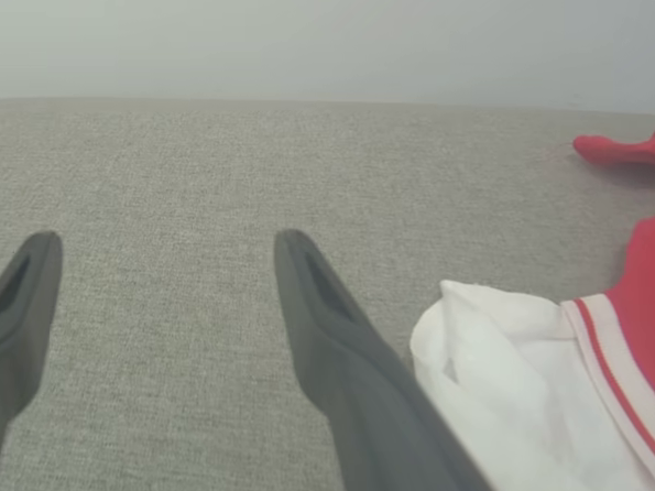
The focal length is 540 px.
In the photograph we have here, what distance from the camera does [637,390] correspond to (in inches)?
8.19

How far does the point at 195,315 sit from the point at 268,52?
41.3cm

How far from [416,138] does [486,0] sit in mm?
251

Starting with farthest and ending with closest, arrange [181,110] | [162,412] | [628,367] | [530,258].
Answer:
[181,110], [530,258], [628,367], [162,412]

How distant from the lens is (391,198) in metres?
0.31

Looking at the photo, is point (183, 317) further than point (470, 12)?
No

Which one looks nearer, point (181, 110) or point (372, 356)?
point (372, 356)

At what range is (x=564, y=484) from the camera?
0.19 metres

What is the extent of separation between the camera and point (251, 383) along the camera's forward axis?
0.20 meters

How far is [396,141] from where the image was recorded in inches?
14.70

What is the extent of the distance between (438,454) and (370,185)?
0.26m

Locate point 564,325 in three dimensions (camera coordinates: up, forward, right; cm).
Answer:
(-3.0, 23.5, 8.8)

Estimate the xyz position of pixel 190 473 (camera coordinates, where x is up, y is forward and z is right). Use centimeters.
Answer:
(-7.6, 17.6, -4.4)

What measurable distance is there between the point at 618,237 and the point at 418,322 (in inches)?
5.01

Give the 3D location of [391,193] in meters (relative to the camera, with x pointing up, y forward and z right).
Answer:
(0.029, 0.315, 0.034)

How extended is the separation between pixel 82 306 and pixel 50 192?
0.337 ft

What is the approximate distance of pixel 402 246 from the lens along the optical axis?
27.7 cm

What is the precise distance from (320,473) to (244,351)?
0.05 metres

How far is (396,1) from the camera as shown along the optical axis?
0.54 meters

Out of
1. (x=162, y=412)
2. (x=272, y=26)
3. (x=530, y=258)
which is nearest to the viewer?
(x=162, y=412)

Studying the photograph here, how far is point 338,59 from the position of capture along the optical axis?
1.889 ft

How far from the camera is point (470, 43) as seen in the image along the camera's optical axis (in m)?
0.57
